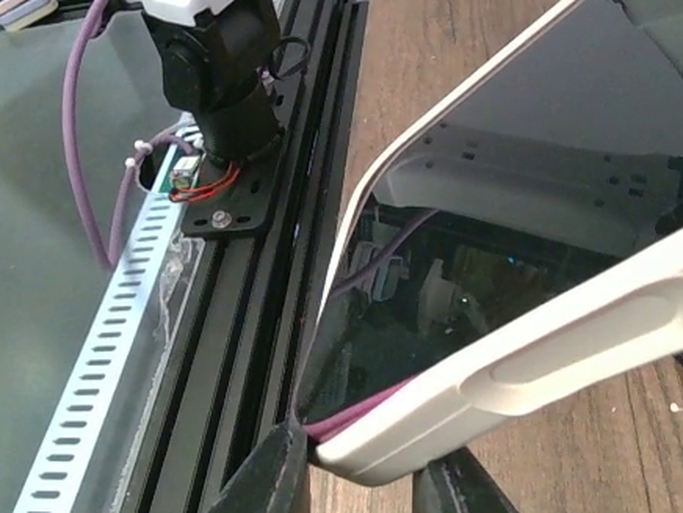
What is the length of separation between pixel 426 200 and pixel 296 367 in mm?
280

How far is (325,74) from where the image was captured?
0.59 m

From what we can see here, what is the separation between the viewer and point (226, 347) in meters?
0.41

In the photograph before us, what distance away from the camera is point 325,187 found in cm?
48.5

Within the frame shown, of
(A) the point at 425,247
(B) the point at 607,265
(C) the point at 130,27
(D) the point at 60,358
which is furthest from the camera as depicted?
(C) the point at 130,27

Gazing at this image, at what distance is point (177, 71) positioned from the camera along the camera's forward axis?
0.43 metres

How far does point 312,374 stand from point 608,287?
0.190 ft

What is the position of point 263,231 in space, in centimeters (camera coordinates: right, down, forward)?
(-5.8, -1.9, 46.3)

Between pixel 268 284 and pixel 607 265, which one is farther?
pixel 268 284

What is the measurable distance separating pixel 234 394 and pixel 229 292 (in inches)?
3.23

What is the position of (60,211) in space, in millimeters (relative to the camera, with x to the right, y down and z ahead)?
(-246, -40, 536)

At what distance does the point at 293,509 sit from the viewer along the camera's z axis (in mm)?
71

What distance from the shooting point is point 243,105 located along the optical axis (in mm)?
468

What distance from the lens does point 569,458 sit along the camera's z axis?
1.034 feet

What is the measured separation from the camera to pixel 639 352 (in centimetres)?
6.7

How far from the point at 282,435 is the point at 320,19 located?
0.63 m

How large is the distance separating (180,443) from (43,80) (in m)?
0.52

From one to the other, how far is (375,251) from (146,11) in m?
0.35

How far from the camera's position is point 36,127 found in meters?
0.63

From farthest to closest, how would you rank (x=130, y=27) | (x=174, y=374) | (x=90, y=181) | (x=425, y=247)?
1. (x=130, y=27)
2. (x=90, y=181)
3. (x=174, y=374)
4. (x=425, y=247)

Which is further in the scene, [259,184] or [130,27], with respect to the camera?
[130,27]

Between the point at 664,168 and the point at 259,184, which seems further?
the point at 259,184

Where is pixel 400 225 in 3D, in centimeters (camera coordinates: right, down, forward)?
(1.2, -0.7, 12.8)
